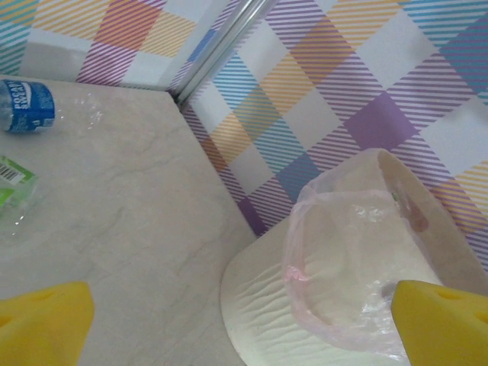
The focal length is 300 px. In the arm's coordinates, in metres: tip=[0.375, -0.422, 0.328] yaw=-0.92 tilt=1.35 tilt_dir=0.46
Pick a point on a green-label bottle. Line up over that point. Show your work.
Green-label bottle: pixel (14, 187)
Spot straight below the gripper: below the picture
Error right in the picture ~ -0.096 m
Error up in the picture ~ 0.173 m
Picture right, in the arm's axes = (cos(yaw), sin(yaw)) = (cos(-0.92), sin(-0.92)) = (0.606, -0.796)
Picture up, in the arm's axes = (-sin(yaw), cos(yaw)) = (0.796, 0.606)
Move = error right * picture right + error up * picture up = -0.096 * (0.606, -0.796) + 0.173 * (0.796, 0.606) = (0.080, 0.181) m
Goal = tip + move = (0.375, -0.422) + (0.080, 0.181) = (0.455, -0.241) m
Length of the move = sqrt(0.080**2 + 0.181**2) = 0.198 m
Lined up already (within 0.02 m)? 0.198 >= 0.02, so no
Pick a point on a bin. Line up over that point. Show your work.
Bin: pixel (267, 313)
Spot straight below the gripper: below the picture
Error right in the picture ~ 0.209 m
Error up in the picture ~ 0.119 m
Picture right, in the arm's axes = (cos(yaw), sin(yaw)) = (cos(-0.92), sin(-0.92)) = (0.606, -0.796)
Picture up, in the arm's axes = (-sin(yaw), cos(yaw)) = (0.796, 0.606)
Move = error right * picture right + error up * picture up = 0.209 * (0.606, -0.796) + 0.119 * (0.796, 0.606) = (0.221, -0.094) m
Goal = tip + move = (0.375, -0.422) + (0.221, -0.094) = (0.596, -0.516) m
Length of the move = sqrt(0.221**2 + (-0.094)**2) = 0.240 m
Lined up already (within 0.02 m)? 0.240 >= 0.02, so no
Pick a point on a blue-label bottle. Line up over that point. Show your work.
Blue-label bottle: pixel (26, 107)
Spot straight below the gripper: below the picture
Error right in the picture ~ -0.139 m
Error up in the picture ~ 0.283 m
Picture right, in the arm's axes = (cos(yaw), sin(yaw)) = (cos(-0.92), sin(-0.92)) = (0.606, -0.796)
Picture up, in the arm's axes = (-sin(yaw), cos(yaw)) = (0.796, 0.606)
Move = error right * picture right + error up * picture up = -0.139 * (0.606, -0.796) + 0.283 * (0.796, 0.606) = (0.141, 0.282) m
Goal = tip + move = (0.375, -0.422) + (0.141, 0.282) = (0.516, -0.140) m
Length of the move = sqrt(0.141**2 + 0.282**2) = 0.315 m
Lined up already (within 0.02 m)? 0.315 >= 0.02, so no
